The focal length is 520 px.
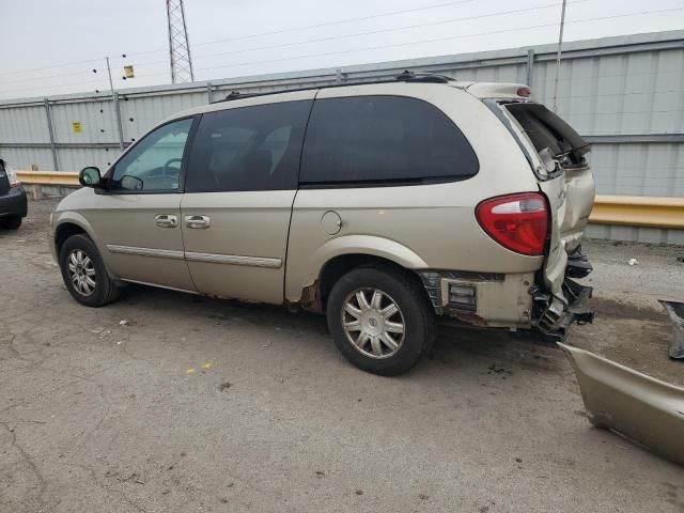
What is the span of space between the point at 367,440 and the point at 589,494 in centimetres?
111

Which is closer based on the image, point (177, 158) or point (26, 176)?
point (177, 158)

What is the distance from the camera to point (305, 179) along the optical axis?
3.60 metres

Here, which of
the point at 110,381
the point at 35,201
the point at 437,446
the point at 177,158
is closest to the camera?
the point at 437,446

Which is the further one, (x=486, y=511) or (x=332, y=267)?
(x=332, y=267)

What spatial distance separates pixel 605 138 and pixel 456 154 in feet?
17.3

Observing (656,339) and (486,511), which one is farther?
(656,339)

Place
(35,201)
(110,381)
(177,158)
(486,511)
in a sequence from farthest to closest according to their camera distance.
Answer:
1. (35,201)
2. (177,158)
3. (110,381)
4. (486,511)

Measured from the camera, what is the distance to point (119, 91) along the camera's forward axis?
41.8 ft

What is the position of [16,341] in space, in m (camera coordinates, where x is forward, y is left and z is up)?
(4.35, 2.75, -0.72)

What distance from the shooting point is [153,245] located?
446cm

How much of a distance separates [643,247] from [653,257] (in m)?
0.43

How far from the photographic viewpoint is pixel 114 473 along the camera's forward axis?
2.62 m

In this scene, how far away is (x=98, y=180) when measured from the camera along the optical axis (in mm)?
4738

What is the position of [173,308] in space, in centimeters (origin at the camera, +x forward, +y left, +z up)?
(509, 166, -51)

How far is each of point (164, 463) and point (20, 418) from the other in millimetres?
1133

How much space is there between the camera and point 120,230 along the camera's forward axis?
4652mm

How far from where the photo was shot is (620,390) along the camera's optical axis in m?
2.56

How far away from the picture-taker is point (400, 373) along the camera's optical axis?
3.46 metres

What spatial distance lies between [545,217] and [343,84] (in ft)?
5.52

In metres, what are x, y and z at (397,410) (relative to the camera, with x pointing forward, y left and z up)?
(3.13, -0.33, -0.94)

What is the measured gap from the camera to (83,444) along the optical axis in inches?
113

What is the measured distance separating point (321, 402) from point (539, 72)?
6.46 metres
